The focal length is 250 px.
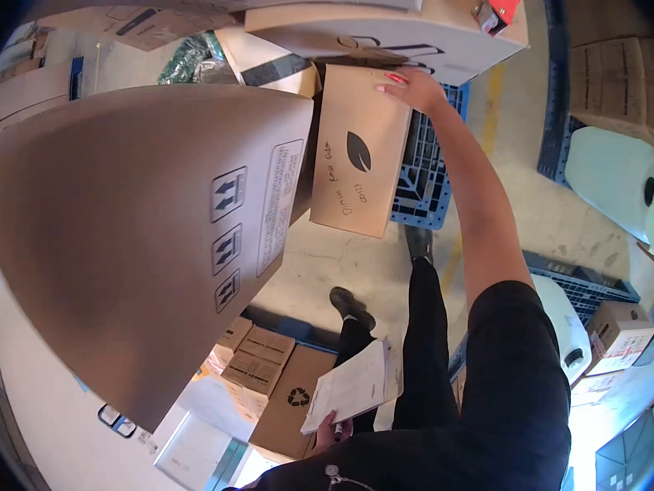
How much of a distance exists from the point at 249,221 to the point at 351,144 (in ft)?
1.007

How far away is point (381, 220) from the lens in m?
0.544

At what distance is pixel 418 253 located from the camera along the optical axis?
0.928 meters

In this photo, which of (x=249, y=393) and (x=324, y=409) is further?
(x=249, y=393)

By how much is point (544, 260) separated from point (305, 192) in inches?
39.08

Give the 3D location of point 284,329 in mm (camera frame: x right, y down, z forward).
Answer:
(-242, 476, 1365)

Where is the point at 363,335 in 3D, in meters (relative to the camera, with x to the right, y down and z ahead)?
(0.159, 0.389, 1.039)

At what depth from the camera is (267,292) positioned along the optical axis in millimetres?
1379

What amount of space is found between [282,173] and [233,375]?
3.367 feet

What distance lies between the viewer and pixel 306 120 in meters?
0.312

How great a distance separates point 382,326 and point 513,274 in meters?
0.997

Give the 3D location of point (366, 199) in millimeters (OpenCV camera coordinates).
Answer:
(84, -99, 536)

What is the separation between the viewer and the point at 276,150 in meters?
0.270

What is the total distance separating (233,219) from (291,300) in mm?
1162

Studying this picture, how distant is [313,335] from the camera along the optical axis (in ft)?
4.362

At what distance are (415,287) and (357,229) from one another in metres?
0.350

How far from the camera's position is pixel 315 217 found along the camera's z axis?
0.594 m

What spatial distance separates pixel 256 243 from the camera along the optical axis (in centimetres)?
32.1

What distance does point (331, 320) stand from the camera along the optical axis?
4.389ft
